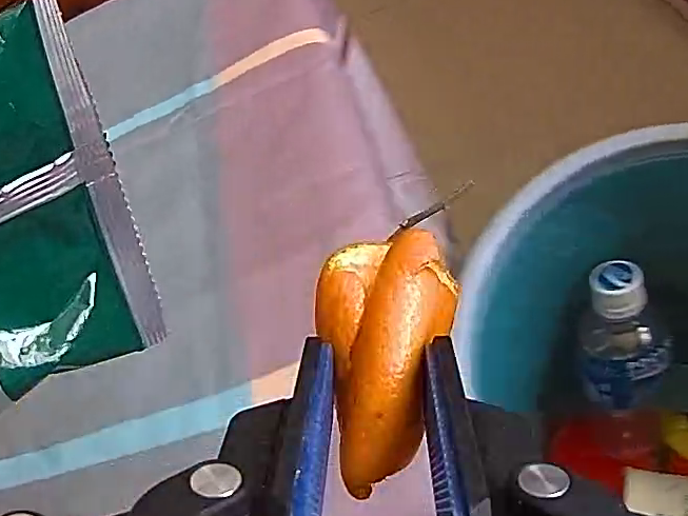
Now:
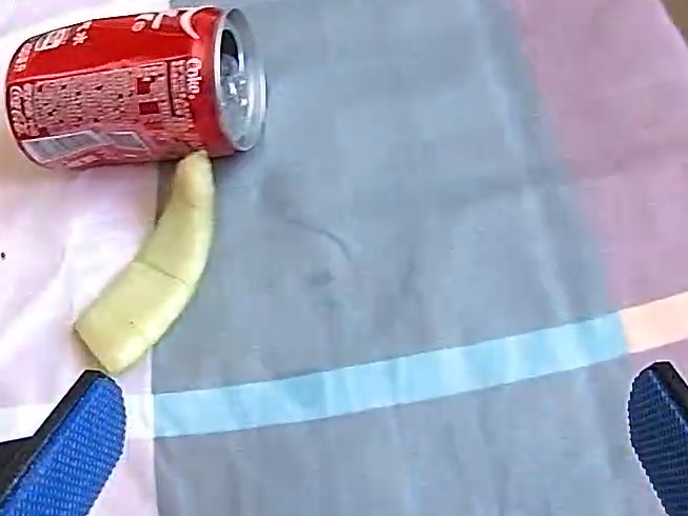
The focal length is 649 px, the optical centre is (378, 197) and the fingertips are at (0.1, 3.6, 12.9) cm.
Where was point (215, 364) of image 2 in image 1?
[7, 444]
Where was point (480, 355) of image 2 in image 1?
[154, 422]
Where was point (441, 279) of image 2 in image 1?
[137, 371]
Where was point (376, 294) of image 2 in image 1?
[98, 386]
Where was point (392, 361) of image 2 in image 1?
[100, 432]
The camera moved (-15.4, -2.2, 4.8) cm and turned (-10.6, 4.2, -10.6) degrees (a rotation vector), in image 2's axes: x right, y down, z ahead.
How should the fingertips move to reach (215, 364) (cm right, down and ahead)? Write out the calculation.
Same point in image 1: (7, 444)
Lens distortion: too large to triangulate
Estimated depth ≈ 20.8 cm
Right of the camera ≈ -5.5 cm
Down from the camera ≈ 5.6 cm
Offset = (right, down, depth) − fingertips = (-5.5, 5.6, 20.8) − (0.1, 3.6, 12.9) = (-5.6, 2.0, 7.9) cm
Between the fingers? no
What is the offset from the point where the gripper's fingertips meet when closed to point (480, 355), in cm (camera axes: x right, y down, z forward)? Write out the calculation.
Same point in image 1: (154, 422)
Lens distortion: too large to triangulate
Estimated depth ≈ 19.8 cm
Right of the camera ≈ 3.2 cm
Down from the camera ≈ 5.0 cm
Offset = (right, down, depth) − fingertips = (3.2, 5.0, 19.8) − (0.1, 3.6, 12.9) = (3.1, 1.4, 6.9) cm
Between the fingers? no
